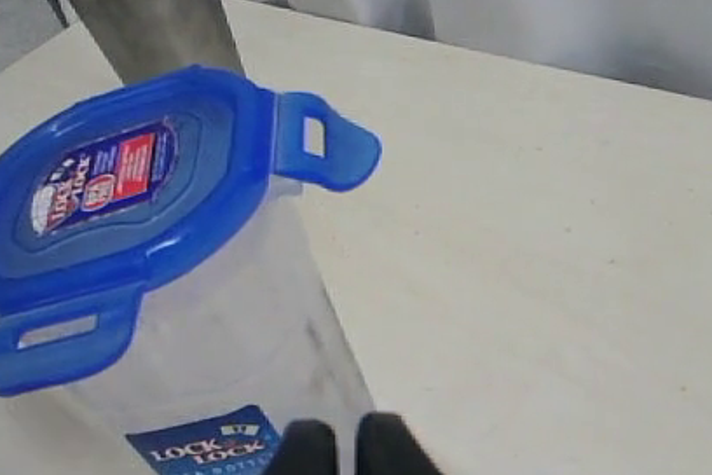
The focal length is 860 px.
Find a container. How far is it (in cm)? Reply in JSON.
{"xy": [135, 261], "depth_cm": 18.1}
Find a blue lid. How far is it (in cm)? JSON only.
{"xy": [116, 196], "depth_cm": 20.3}
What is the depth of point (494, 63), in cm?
55.3
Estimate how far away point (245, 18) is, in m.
0.729
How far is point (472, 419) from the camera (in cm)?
35.3
